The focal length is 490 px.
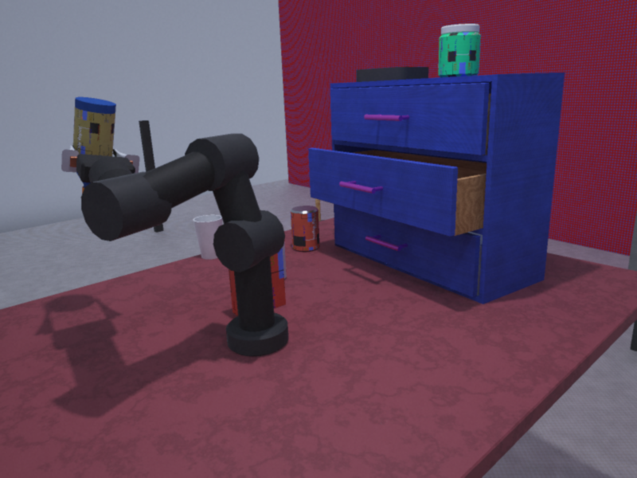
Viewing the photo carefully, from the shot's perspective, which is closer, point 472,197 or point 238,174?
point 238,174

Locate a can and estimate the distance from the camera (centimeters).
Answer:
(305,228), 128.1 centimeters

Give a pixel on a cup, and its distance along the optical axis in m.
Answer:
(207,233), 1.249 m

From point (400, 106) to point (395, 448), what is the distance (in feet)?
2.250

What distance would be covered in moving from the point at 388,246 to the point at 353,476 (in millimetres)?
603

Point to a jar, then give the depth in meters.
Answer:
(459, 50), 0.981 meters

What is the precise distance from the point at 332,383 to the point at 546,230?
0.589 m

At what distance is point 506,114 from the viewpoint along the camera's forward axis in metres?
0.867

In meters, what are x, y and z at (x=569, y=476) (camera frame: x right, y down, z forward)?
(0.793, 0.750, 1.560)

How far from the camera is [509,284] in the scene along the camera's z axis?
0.988m

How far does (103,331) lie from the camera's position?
2.972 feet

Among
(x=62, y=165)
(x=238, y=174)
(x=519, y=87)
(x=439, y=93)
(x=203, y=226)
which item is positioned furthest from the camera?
(x=203, y=226)

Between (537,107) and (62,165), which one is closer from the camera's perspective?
(62,165)

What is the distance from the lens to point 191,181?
0.709 meters

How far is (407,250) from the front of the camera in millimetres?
1089

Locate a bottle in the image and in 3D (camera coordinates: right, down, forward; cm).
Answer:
(94, 127), at (-39.5, -19.7, 87.2)

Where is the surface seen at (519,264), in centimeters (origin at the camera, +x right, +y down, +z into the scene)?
(40.4, 5.0, 99.3)

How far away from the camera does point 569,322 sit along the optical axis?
871mm

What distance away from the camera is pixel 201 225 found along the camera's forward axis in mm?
1241

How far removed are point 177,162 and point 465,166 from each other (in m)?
0.638

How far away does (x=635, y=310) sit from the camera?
909 millimetres
